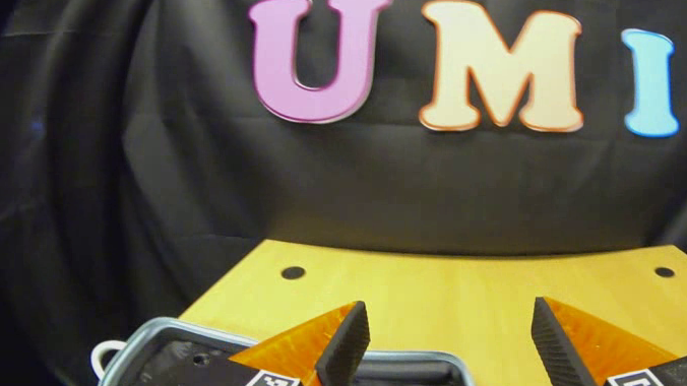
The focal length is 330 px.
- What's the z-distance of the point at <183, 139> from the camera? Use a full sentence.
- From the viewpoint of this photo, the point at <183, 139> is 735 millimeters away.
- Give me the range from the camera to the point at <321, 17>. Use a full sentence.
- Relative to the camera, the point at <321, 17> sits at a depth of 562 millimeters.
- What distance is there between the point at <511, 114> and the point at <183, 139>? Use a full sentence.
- The distance of the point at <511, 114> from the point at <183, 139> is about 750 millimeters.
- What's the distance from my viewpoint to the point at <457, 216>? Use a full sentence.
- The point at <457, 216> lies at roughly 641 millimeters from the camera.
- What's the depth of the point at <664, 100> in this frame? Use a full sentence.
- From the lens, the point at <664, 100> is about 416 millimeters away.
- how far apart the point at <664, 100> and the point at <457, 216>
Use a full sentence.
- The distance of the point at <664, 100> from the point at <457, 216> is about 571 millimeters.
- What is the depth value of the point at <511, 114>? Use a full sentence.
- From the lens, the point at <511, 114> is about 533 millimeters away.
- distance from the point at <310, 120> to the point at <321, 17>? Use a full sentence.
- The distance of the point at <310, 120> from the point at <321, 17> is about 236 millimeters.
